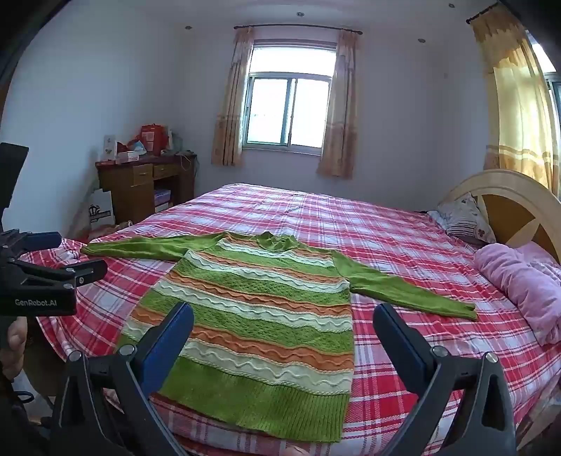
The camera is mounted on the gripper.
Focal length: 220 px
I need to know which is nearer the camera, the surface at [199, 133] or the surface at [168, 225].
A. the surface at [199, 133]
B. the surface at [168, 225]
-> B
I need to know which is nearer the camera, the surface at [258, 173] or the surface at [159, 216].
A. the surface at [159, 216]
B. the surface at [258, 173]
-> A
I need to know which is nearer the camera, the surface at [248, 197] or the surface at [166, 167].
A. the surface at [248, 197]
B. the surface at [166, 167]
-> A
